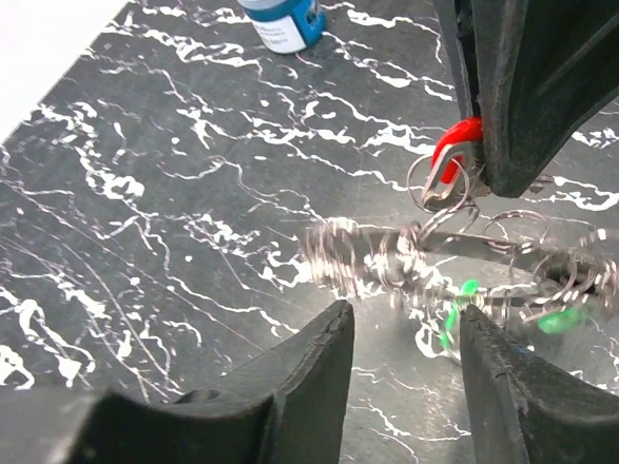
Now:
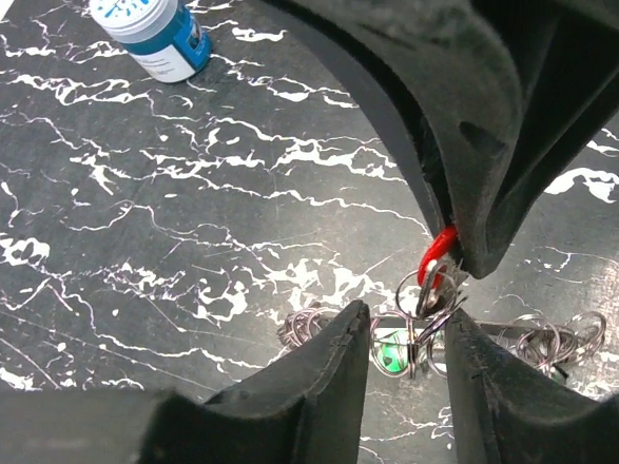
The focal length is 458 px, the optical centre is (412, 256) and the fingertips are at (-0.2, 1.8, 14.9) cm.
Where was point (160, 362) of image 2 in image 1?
[220, 314]
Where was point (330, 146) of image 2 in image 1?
[423, 134]
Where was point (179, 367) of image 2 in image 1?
[236, 322]
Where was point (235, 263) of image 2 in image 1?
[308, 232]
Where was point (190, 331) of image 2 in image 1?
[253, 290]
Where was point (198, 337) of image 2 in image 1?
[259, 297]
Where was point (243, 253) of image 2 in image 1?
[317, 224]
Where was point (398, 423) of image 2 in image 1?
[441, 423]
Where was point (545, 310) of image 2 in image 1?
out of view
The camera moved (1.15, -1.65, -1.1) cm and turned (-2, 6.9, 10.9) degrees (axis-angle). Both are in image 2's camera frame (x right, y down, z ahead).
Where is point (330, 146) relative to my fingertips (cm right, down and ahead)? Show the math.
In image 1: (423, 134)
Lens distortion: small
Without the rotation = (423, 134) rotated by (2, -6.9, -10.9) degrees = (343, 121)
Disparity in y = 121 - 146 = -25 px
Pixels from centre = 121 - 256 = -135 px
Depth = (focal length · move down - pixels from centre · move ahead) / disparity = (458 · (-1.65) - (-135) · (-1.1)) / (-25) = (-755.7 - 148.5) / (-25) = -904.2 / (-25) = 36.2 cm
Right of the camera = (x - centre x) · depth / focal length = (330 - 412) · 36.2 / 458 = -6.5 cm
Down from the camera = (y - centre y) · depth / focal length = (146 - 256) · 36.2 / 458 = -8.7 cm
Offset = (right, down, depth) - fingertips = (-6.5, -8.7, 36.2) - (-0.2, 1.8, 14.9) = (-6.3, -10.5, 21.3) cm
Between the fingers? no
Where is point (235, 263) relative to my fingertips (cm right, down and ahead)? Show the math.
In image 1: (308, 232)
Lens distortion: small
Without the rotation = (308, 232) rotated by (2, -6.9, -10.9) degrees = (244, 241)
Disparity in y = 241 - 263 = -22 px
Pixels from centre = 241 - 256 = -15 px
Depth = (focal length · move down - pixels from centre · move ahead) / disparity = (458 · (-1.65) - (-15) · (-1.1)) / (-22) = (-755.7 - 16.5) / (-22) = -772.2 / (-22) = 35.1 cm
Right of the camera = (x - centre x) · depth / focal length = (235 - 412) · 35.1 / 458 = -13.6 cm
Down from the camera = (y - centre y) · depth / focal length = (263 - 256) · 35.1 / 458 = 0.5 cm
Offset = (right, down, depth) - fingertips = (-13.6, 0.5, 35.1) - (-0.2, 1.8, 14.9) = (-13.4, -1.3, 20.2) cm
Between the fingers? no
